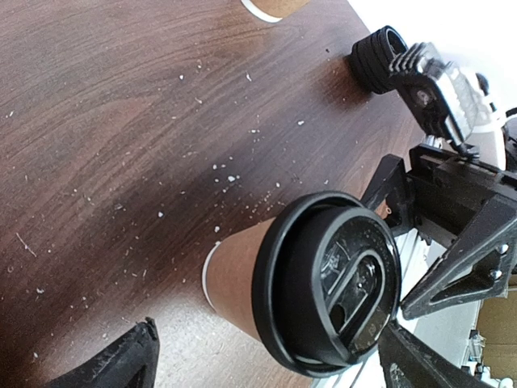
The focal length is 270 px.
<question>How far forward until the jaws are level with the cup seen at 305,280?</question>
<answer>That'd be 1.2 cm.</answer>
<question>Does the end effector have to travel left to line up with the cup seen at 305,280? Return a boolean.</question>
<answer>false</answer>
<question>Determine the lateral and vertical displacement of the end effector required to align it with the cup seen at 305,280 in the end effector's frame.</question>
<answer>It's 1.3 cm right and 2.1 cm up.</answer>
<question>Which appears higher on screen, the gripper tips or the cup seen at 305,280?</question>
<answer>In the camera image, the cup seen at 305,280 appears higher than the gripper tips.</answer>
